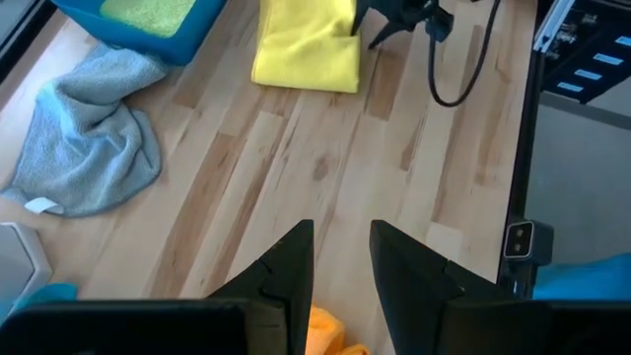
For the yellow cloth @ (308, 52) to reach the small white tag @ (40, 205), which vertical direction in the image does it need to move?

down

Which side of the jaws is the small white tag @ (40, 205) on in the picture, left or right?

left

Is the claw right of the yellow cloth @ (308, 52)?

Yes

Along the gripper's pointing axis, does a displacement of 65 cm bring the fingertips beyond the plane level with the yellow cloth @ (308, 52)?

Yes

